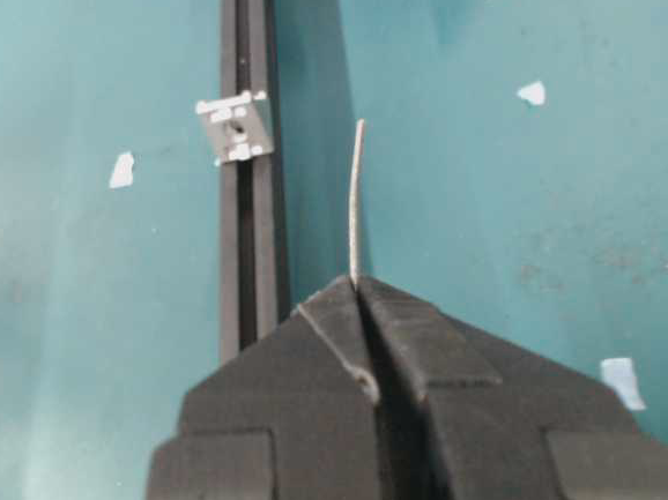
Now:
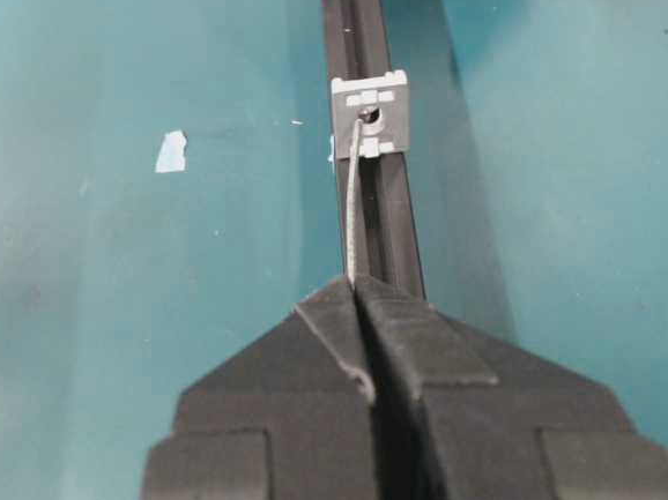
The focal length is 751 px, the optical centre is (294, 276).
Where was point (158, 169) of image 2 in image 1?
[112, 184]
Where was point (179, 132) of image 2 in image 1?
[129, 153]
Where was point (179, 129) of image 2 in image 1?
[129, 151]
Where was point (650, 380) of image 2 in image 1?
[479, 319]
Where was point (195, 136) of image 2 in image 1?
[141, 155]
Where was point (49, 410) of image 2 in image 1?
[25, 377]
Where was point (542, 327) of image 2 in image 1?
[398, 284]
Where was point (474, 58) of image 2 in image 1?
[364, 69]
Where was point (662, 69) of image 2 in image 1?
[517, 63]
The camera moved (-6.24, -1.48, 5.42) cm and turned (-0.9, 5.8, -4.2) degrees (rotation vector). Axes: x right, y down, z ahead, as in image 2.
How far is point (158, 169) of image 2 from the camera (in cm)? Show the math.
In image 1: (112, 184)
Lens distortion: small
Without the rotation = (112, 184) rotated by (0.9, -5.8, 4.2) degrees = (37, 153)
Shift in x = 37 - 158 = -121 px
Pixels from centre = 37 - 294 = -257 px
Depth = (focal length * move right - pixels from centre * move ahead) / shift = (751 * (-6.24) - (-257) * 5.42) / (-121) = (-4686.24 - (-1392.94)) / (-121) = -3293.3 / (-121) = 27.2 cm
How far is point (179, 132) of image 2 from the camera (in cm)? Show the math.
In image 1: (129, 153)
Lens distortion: small
Without the rotation = (129, 153) rotated by (0.9, -5.8, 4.2) degrees = (57, 122)
Shift in x = 57 - 179 = -122 px
Pixels from centre = 57 - 294 = -237 px
Depth = (focal length * move right - pixels from centre * move ahead) / shift = (751 * (-6.24) - (-237) * 5.42) / (-122) = (-4686.24 - (-1284.54)) / (-122) = -3401.7 / (-122) = 27.9 cm
